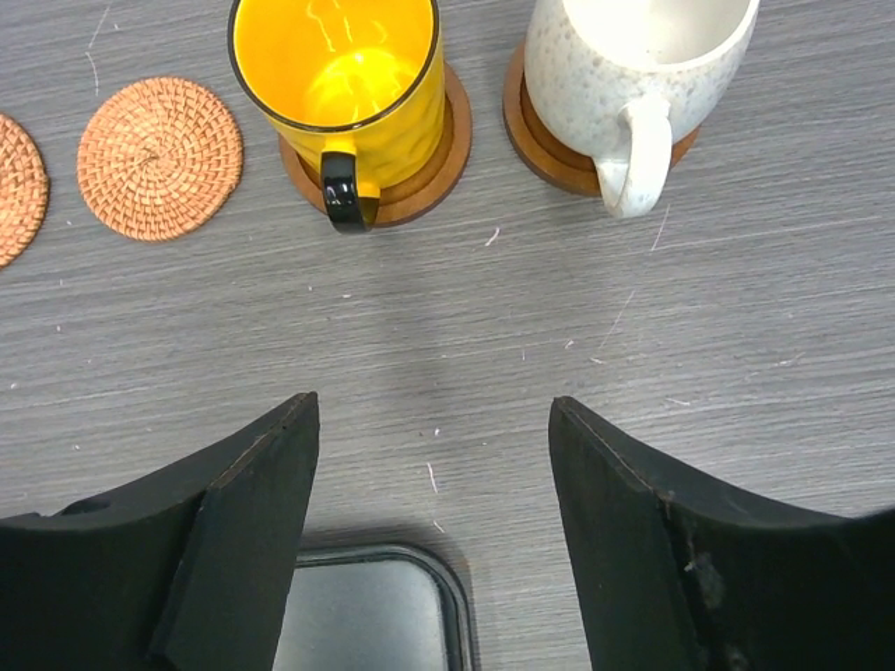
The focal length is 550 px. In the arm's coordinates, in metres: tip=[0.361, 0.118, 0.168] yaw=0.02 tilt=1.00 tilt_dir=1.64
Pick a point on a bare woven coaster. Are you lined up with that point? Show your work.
Bare woven coaster: at (160, 153)
Going straight down, the gripper lands at: (457, 410)
Offset right in the picture ≈ -0.172 m
Offset up in the picture ≈ 0.147 m
Picture right, in the arm's axes = (cos(yaw), sin(yaw)) = (cos(0.02), sin(0.02)) = (1.000, 0.020)
Picture up, in the arm's axes = (-sin(yaw), cos(yaw)) = (-0.020, 1.000)
Move = offset right × picture right + offset up × picture up = -0.172 × (1.000, 0.020) + 0.147 × (-0.020, 1.000) = (-0.175, 0.144) m
Target = tip + move = (0.361, 0.118) + (-0.175, 0.144) = (0.186, 0.262) m
Distance to move = √((-0.175)² + 0.144²) = 0.227 m
Lined up (within 0.02 m)? 0.227 ≥ 0.02, so no
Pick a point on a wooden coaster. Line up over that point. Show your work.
Wooden coaster: at (406, 201)
Going straight down, the gripper lands at: (457, 410)
Offset right in the picture ≈ -0.027 m
Offset up in the picture ≈ 0.112 m
Picture right, in the arm's axes = (cos(yaw), sin(yaw)) = (cos(0.02), sin(0.02)) = (1.000, 0.020)
Picture up, in the arm's axes = (-sin(yaw), cos(yaw)) = (-0.020, 1.000)
Move = offset right × picture right + offset up × picture up = -0.027 × (1.000, 0.020) + 0.112 × (-0.020, 1.000) = (-0.029, 0.111) m
Target = tip + move = (0.361, 0.118) + (-0.029, 0.111) = (0.332, 0.229) m
Distance to move = √((-0.029)² + 0.111²) = 0.115 m
Already lined up (within 0.02 m)? 0.115 ≥ 0.02, so no
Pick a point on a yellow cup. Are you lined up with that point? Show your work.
Yellow cup: at (343, 76)
Going straight down, the gripper lands at: (457, 410)
Offset right in the picture ≈ -0.059 m
Offset up in the picture ≈ 0.175 m
Picture right, in the arm's axes = (cos(yaw), sin(yaw)) = (cos(0.02), sin(0.02)) = (1.000, 0.020)
Picture up, in the arm's axes = (-sin(yaw), cos(yaw)) = (-0.020, 1.000)
Move = offset right × picture right + offset up × picture up = -0.059 × (1.000, 0.020) + 0.175 × (-0.020, 1.000) = (-0.062, 0.174) m
Target = tip + move = (0.361, 0.118) + (-0.062, 0.174) = (0.299, 0.292) m
Distance to move = √((-0.062)² + 0.174²) = 0.185 m
Lined up (within 0.02 m)? 0.185 ≥ 0.02, so no
